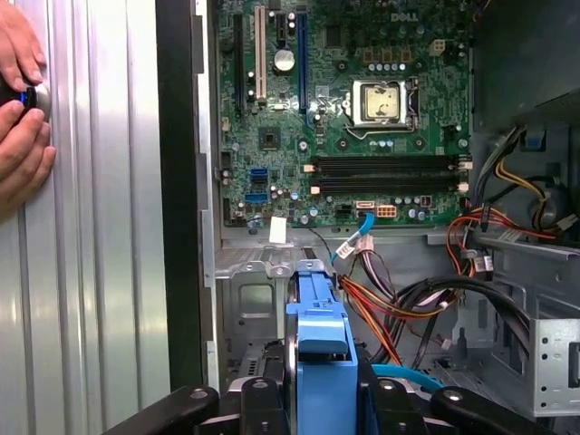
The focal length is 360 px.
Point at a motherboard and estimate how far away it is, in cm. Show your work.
Location: (345, 111)
Opposite edges: (219, 113), (469, 113)
Size in the image = 469 - 219 = 250 px
Real size ~ 24.5 cm
Depth = focal length * real size / size in the image = 360 * 24.5 / 250 = 35.3 cm
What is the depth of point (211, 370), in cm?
20.8
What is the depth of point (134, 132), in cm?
36.5
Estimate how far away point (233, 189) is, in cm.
35.1
